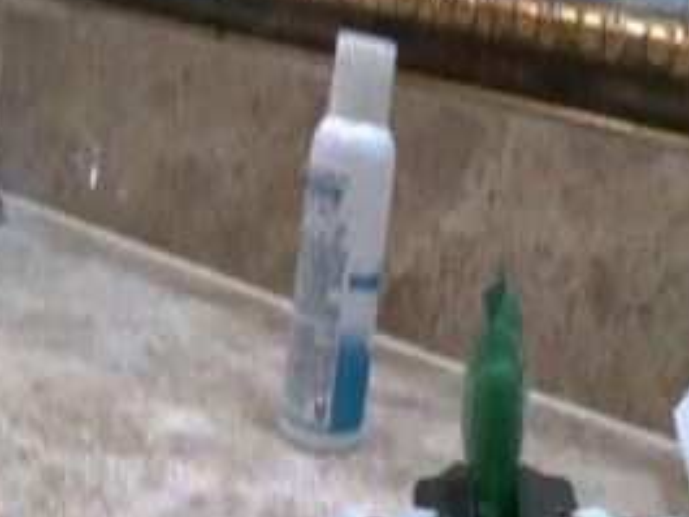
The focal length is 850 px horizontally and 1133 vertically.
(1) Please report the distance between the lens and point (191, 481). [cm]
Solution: 34.3
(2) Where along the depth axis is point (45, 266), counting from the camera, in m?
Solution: 0.571
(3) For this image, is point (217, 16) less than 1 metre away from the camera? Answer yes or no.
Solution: Yes
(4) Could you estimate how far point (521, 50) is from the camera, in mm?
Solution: 494
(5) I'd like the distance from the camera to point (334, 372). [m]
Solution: 0.380
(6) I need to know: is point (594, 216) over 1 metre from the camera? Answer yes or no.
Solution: No
